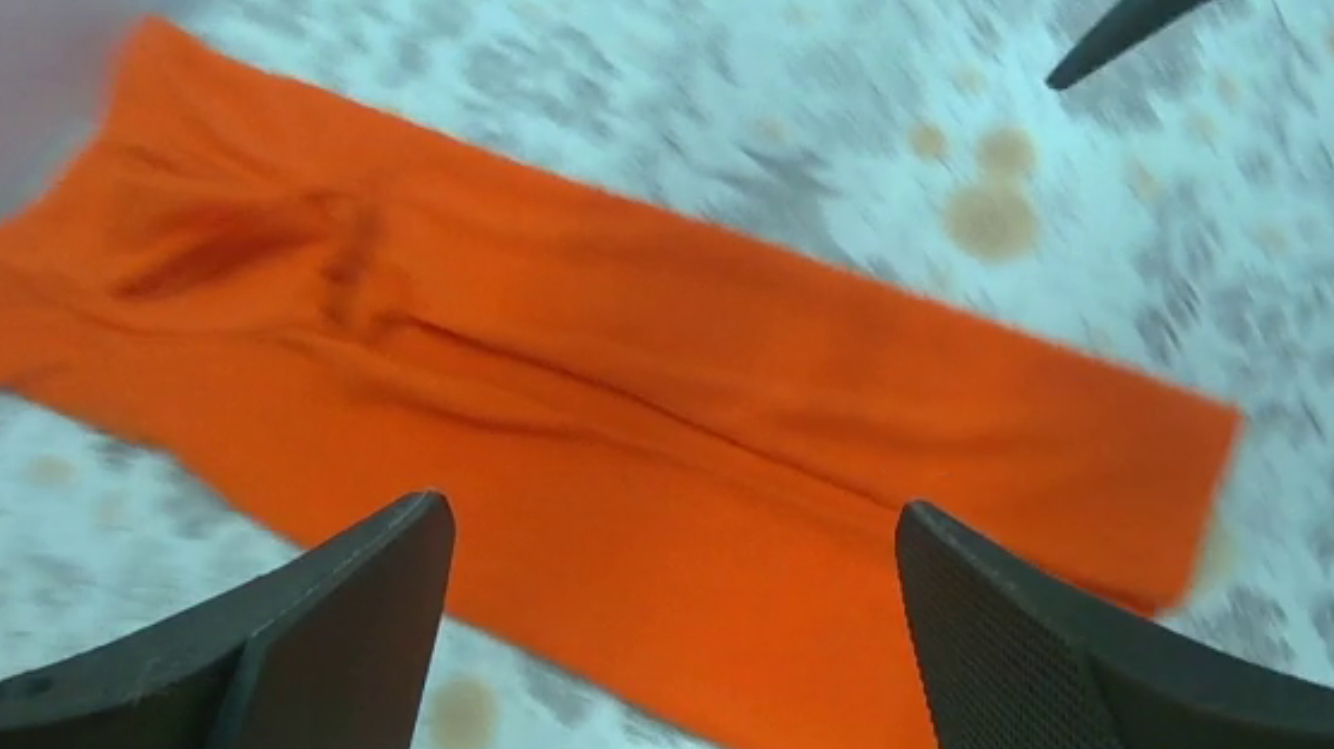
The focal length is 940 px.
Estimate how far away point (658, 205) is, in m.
0.48
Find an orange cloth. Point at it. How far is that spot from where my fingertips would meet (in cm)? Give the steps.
Where the fingertips would meet: pixel (665, 518), depth ≈ 14.9 cm
Orange cloth: pixel (675, 421), depth ≈ 42.4 cm
Ahead = object depth - fingertip depth = 42.4 - 14.9 = 27.5 cm
Right of the fingertips ≈ 0.2 cm
Down from the fingertips ≈ -1.1 cm
Distance = √(ahead² + right² + down²) = √(27.5² + 0.2² + (-1.1)²) = 27.5 cm
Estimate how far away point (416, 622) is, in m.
0.13
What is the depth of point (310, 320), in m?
0.45
